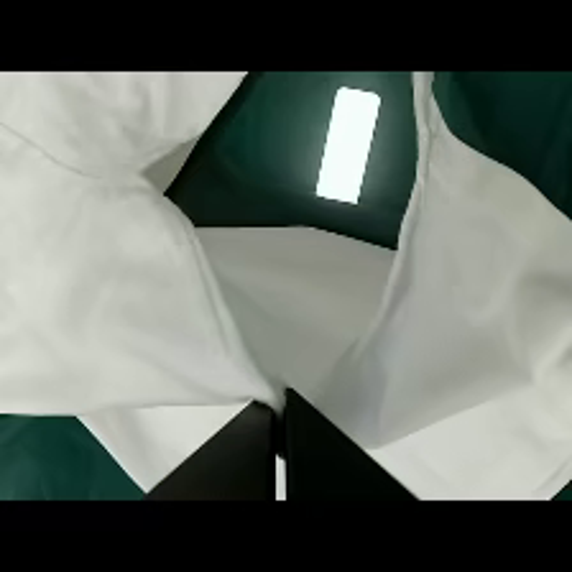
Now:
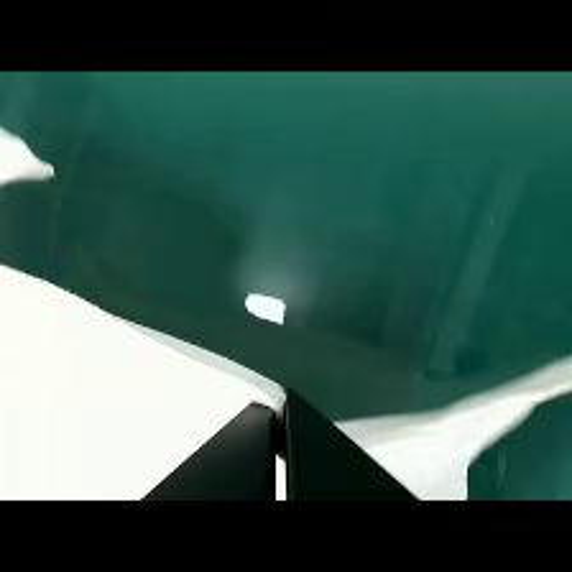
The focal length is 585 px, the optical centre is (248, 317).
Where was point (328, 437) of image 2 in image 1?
on the gripper
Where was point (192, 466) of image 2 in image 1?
on the gripper
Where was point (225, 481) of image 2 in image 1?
on the gripper
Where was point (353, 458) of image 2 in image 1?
on the gripper
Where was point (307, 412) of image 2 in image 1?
on the gripper
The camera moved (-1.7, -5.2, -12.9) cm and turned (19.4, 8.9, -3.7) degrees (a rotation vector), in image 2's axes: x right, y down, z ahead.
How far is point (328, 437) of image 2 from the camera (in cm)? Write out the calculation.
In image 1: it moves with the camera, so can't triangulate
Depth by eye ≈ 13.3 cm
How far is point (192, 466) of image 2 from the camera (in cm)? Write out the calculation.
In image 1: it moves with the camera, so can't triangulate
Depth by eye ≈ 11.8 cm
